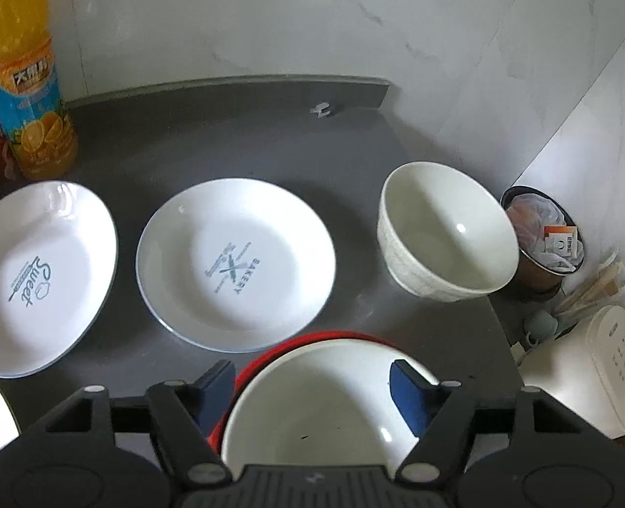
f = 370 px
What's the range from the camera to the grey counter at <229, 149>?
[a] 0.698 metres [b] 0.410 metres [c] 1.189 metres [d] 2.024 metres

b

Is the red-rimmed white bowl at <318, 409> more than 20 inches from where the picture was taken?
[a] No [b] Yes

a

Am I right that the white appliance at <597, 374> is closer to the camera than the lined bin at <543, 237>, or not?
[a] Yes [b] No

a

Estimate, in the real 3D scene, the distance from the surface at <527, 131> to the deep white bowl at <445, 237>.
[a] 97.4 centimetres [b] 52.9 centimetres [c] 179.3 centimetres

b

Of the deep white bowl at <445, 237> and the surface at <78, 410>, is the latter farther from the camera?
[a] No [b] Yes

a

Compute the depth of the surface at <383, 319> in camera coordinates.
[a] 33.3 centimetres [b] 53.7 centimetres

a

